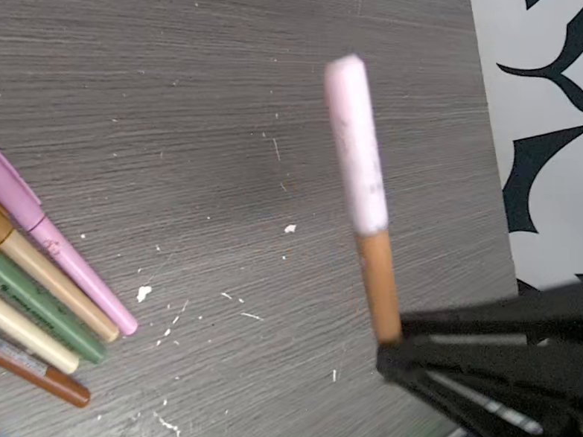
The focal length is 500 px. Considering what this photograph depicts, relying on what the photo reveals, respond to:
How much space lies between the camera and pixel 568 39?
2.213 ft

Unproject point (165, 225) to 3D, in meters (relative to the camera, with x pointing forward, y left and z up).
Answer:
(0.305, 0.080, -0.004)

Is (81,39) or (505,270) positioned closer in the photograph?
(81,39)

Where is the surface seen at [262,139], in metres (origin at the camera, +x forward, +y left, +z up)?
(0.376, 0.024, 0.055)

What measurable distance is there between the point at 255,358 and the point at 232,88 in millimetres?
179

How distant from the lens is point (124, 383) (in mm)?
272

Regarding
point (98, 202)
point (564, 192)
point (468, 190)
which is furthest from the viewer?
point (564, 192)

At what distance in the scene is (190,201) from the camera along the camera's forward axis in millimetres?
321

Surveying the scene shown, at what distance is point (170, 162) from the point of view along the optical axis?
31.2 cm

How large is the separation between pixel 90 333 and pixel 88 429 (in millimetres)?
48

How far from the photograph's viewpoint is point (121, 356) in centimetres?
27.3

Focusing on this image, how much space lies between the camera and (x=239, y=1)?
0.373m

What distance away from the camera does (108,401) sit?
10.37 inches

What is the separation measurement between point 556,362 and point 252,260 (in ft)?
0.670

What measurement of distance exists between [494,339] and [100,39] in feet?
0.811

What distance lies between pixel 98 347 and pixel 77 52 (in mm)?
158

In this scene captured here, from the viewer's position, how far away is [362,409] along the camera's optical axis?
1.411 feet

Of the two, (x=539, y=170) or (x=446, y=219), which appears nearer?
(x=446, y=219)

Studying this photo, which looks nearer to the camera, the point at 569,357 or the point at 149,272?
the point at 569,357

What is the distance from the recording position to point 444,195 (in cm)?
56.7

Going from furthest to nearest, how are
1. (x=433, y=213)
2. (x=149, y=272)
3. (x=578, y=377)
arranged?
(x=433, y=213) > (x=149, y=272) > (x=578, y=377)

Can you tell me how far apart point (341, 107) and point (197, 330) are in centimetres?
19.8

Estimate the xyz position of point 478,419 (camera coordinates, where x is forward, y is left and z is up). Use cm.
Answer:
(21.3, -6.8, -7.3)
